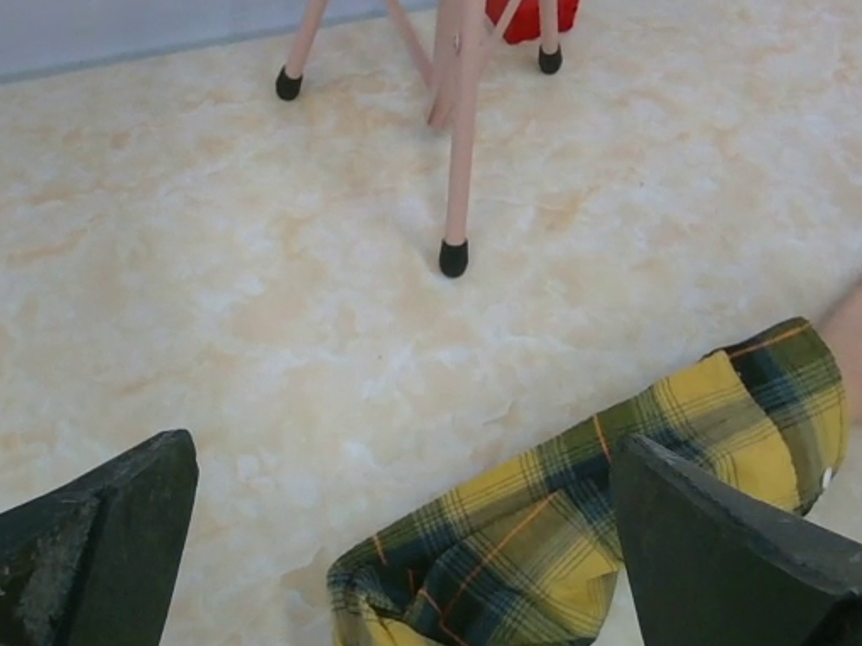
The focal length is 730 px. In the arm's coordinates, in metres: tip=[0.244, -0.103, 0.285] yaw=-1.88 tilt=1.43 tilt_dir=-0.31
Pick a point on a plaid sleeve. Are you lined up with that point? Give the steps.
Plaid sleeve: pixel (472, 594)
Going straight down, the gripper lands at: (386, 636)
Gap right in the picture ≈ 0.043 m
Gap up in the picture ≈ 0.030 m
Picture right, in the arm's axes = (cos(yaw), sin(yaw)) = (cos(-1.88), sin(-1.88)) = (-0.304, -0.953)
Picture up, in the arm's axes = (-sin(yaw), cos(yaw)) = (0.953, -0.304)
Move = gap right × picture right + gap up × picture up = 0.043 × (-0.304, -0.953) + 0.030 × (0.953, -0.304) = (0.016, -0.050) m
Goal = tip + move = (0.244, -0.103) + (0.016, -0.050) = (0.260, -0.153) m
Distance to move = √(0.016² + (-0.050)²) = 0.052 m
Lined up (within 0.02 m)? 0.052 ≥ 0.02, so no
